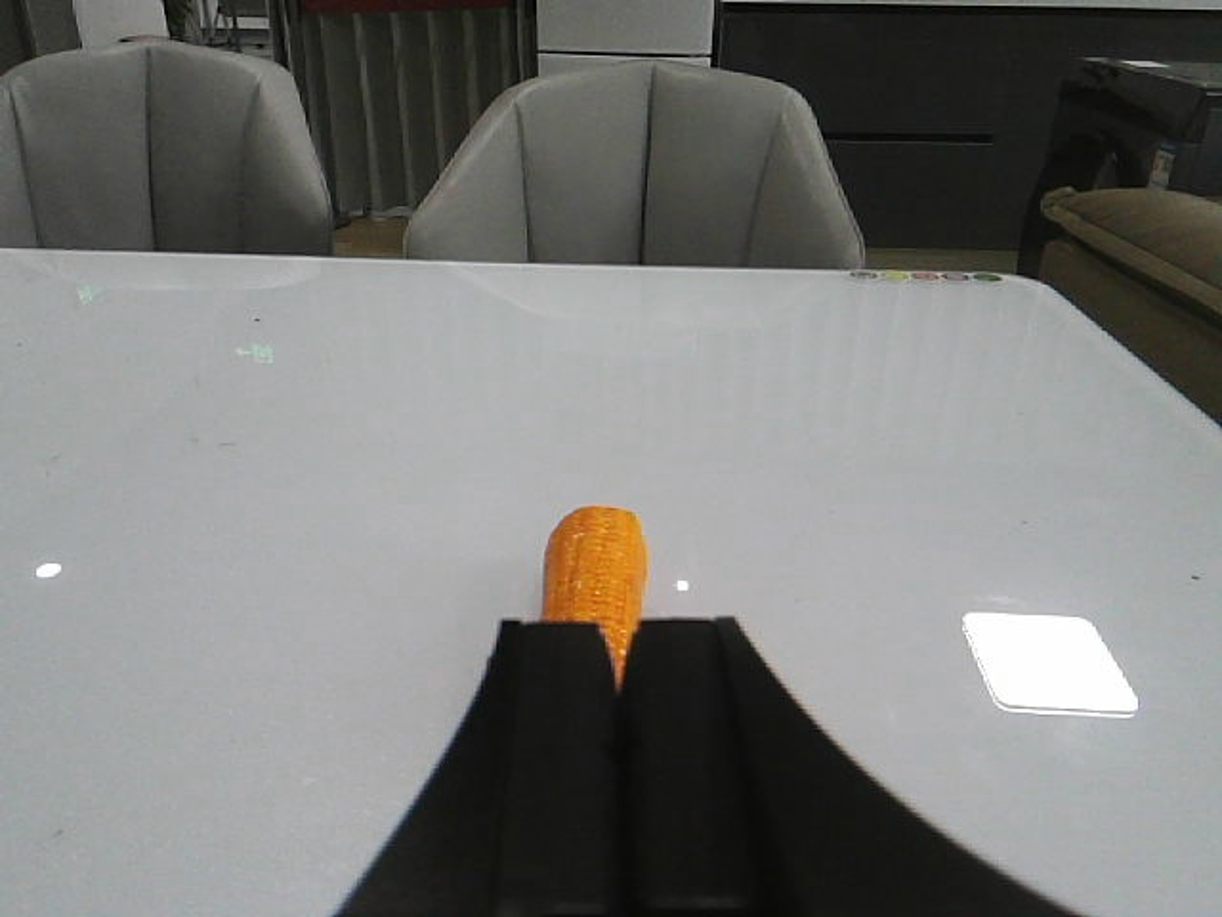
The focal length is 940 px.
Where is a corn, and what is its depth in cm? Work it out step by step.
Position in the image: (594, 566)
Edge pixels: (544, 585), (642, 599)
Apparent size = √((642 - 544)² + (599 - 585)²) = 99 px
True size ≈ 3.9 cm
Depth = focal length · true size / apparent size = 940 · 3.9 / 99 = 37.0 cm
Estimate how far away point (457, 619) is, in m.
0.412
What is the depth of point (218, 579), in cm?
43.4
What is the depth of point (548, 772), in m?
0.090
